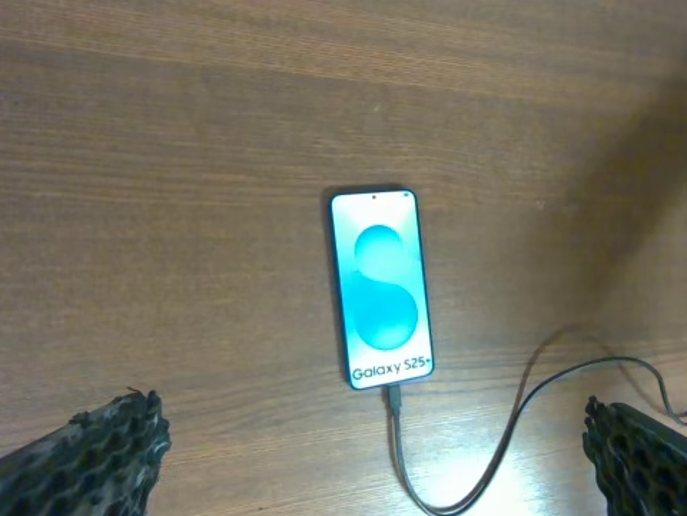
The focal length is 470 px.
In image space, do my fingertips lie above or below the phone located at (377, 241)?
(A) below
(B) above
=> (A) below
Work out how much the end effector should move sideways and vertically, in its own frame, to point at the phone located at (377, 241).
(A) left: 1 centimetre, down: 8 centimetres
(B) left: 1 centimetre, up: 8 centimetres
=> (A) left: 1 centimetre, down: 8 centimetres
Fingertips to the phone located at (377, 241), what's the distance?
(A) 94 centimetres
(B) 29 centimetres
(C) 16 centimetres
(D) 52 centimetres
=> (B) 29 centimetres
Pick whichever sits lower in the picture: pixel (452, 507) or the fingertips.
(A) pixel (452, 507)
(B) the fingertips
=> (A) pixel (452, 507)
